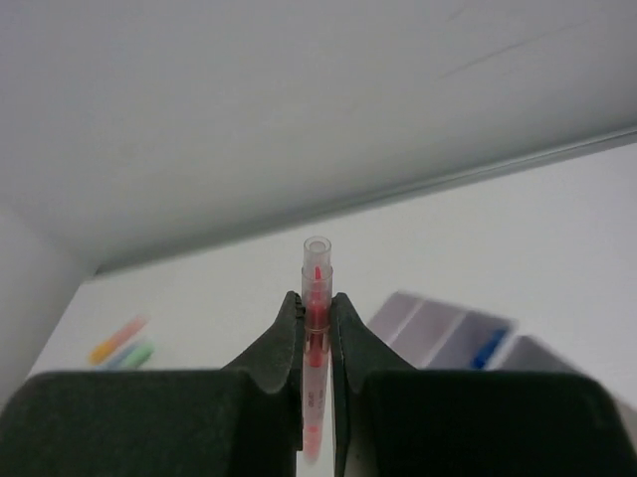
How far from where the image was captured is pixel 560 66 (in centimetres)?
51.2

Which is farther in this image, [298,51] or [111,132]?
[111,132]

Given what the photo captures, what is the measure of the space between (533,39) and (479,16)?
79 millimetres

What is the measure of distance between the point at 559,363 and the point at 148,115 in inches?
25.15

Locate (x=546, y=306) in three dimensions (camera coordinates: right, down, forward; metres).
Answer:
(0.238, 0.070, 0.414)

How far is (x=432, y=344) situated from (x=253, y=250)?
1.319 ft

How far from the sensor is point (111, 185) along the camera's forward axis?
2.438 ft

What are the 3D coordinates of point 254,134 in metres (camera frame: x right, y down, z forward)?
(-0.112, -0.173, 0.635)

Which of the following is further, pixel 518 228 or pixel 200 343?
pixel 200 343

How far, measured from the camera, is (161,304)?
69.0 cm

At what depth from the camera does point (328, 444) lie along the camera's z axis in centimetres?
41.0

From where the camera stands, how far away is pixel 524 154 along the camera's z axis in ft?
1.936

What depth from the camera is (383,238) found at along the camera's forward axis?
573mm

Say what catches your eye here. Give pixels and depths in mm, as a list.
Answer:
- thin red pen [317,256]: 120 mm
- organiser [438,333]: 352 mm

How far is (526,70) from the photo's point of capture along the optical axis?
0.520m

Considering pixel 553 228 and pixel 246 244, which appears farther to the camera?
pixel 246 244

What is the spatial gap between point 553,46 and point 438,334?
0.412 metres

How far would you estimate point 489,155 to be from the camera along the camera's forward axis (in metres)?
0.616
